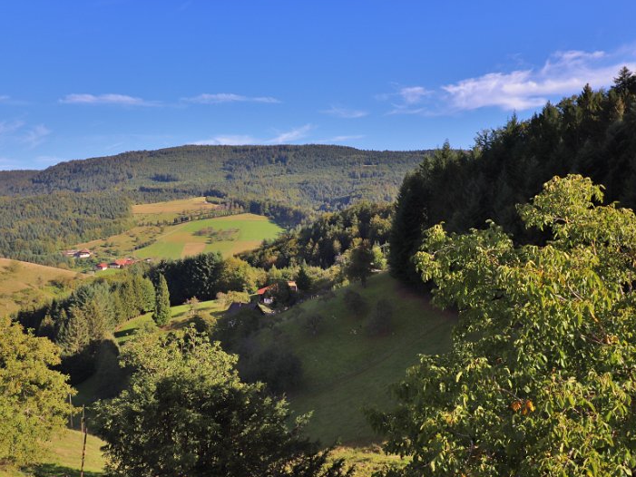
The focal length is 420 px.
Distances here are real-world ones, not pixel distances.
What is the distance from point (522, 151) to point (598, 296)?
40974 millimetres

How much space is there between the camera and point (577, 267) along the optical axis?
25.1 ft

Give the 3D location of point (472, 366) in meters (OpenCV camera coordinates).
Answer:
(2.47, 2.06, 6.92)

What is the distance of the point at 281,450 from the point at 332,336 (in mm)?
35786

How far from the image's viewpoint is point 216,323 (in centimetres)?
6278

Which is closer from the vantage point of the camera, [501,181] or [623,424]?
[623,424]

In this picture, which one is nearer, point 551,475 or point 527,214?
point 551,475

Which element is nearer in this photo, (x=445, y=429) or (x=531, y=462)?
(x=531, y=462)

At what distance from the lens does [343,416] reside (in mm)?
35612

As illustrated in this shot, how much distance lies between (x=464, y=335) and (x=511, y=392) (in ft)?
8.42

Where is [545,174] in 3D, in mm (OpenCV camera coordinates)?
(20241, -5695, 38336)

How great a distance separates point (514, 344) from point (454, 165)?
4756cm

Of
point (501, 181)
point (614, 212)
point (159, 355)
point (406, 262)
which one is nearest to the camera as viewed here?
point (614, 212)

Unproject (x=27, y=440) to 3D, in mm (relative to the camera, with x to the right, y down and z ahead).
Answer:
(-15368, 10682, 22125)

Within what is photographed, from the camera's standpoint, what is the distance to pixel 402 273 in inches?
2015

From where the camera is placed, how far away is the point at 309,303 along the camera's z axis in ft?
197

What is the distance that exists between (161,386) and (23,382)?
44.9ft

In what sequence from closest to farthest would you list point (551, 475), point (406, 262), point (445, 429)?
point (551, 475), point (445, 429), point (406, 262)

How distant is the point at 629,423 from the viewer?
619 cm

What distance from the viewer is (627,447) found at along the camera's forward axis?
600 centimetres

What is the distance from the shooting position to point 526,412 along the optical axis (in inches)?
255

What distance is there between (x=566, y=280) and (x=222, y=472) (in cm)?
1184

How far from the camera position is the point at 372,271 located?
63069 mm
